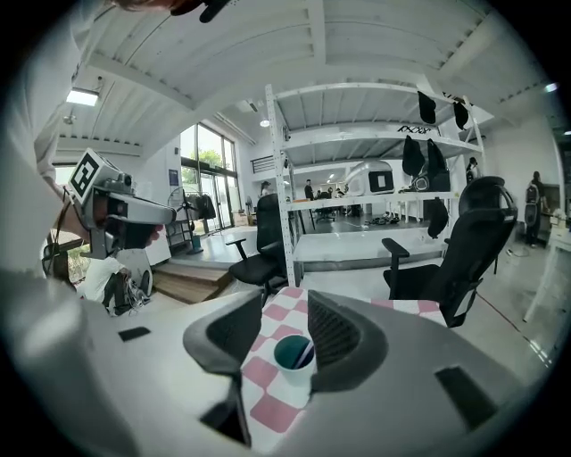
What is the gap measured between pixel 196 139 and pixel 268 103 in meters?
4.51

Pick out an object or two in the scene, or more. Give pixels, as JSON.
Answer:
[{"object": "cup", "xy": [293, 354]}]

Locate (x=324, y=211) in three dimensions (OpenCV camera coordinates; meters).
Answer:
(1.401, -0.510, 4.598)

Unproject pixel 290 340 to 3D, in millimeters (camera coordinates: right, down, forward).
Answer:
(12, 226, 220)

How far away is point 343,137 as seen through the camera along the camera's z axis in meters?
0.71

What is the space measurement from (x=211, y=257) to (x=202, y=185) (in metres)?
3.19

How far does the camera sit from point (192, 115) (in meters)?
1.46

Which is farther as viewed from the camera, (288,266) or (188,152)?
(188,152)

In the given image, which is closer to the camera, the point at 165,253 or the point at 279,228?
the point at 279,228

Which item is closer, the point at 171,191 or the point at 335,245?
the point at 335,245

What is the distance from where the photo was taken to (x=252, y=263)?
51.70 inches

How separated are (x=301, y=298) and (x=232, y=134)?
6.87 metres

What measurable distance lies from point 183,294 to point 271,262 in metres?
1.29

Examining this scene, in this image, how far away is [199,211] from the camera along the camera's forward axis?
3.45 meters

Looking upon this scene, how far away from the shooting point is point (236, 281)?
1.81 meters

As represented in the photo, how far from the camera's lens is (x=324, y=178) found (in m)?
5.88

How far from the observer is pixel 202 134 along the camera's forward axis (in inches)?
152.57

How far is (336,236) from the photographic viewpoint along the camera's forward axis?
4.089ft
